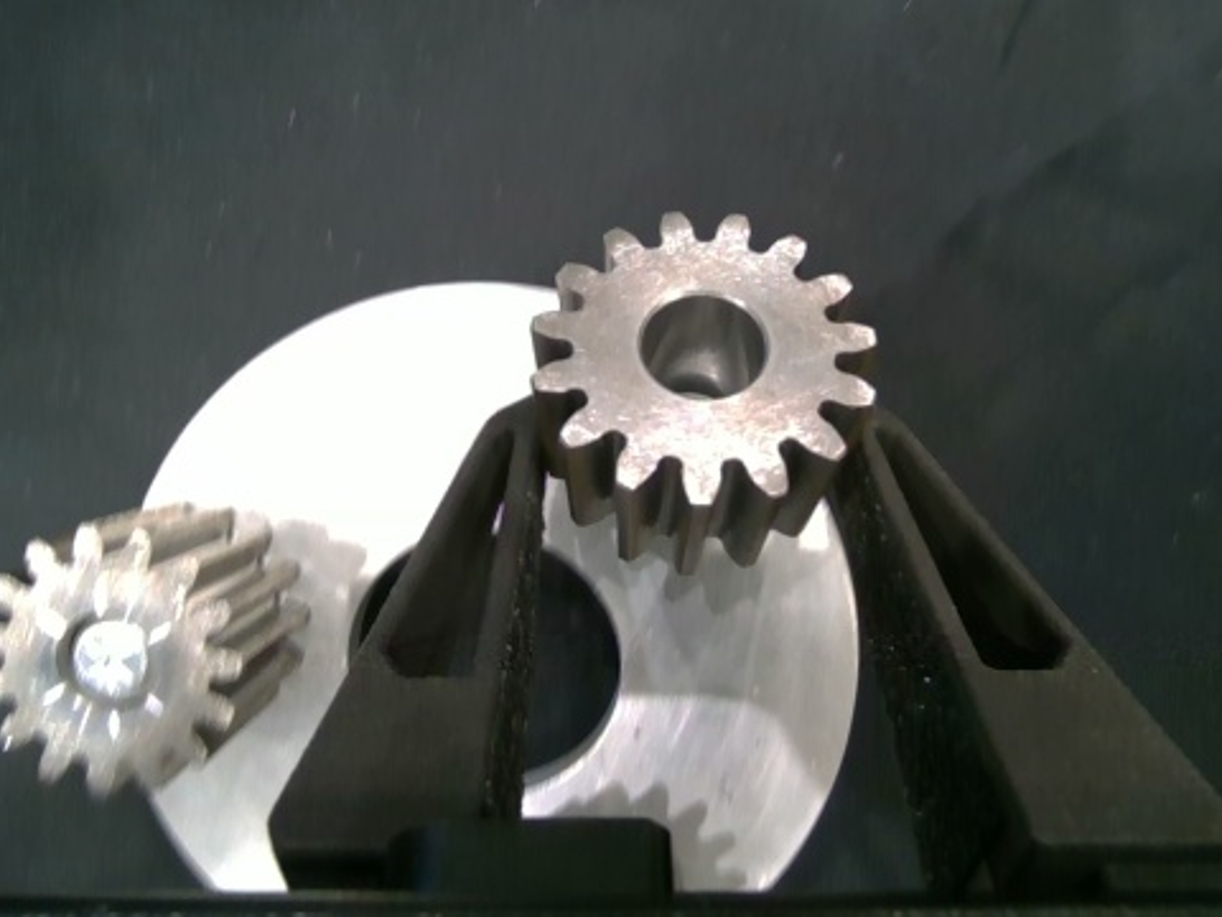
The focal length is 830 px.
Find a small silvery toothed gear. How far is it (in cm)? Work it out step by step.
Position in the image: (143, 650)
Edges: (114, 518), (166, 780)
Size in the image = sqrt((166 - 114)^2 + (780 - 518)^2) = 267 px
True size ≈ 4.1 cm
Depth = focal length * true size / size in the image = 830 * 4.1 / 267 = 12.7 cm
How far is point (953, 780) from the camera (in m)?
0.078
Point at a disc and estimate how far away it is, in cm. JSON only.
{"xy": [329, 436], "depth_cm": 14.6}
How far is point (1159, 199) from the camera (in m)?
0.149
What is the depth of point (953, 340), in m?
0.151
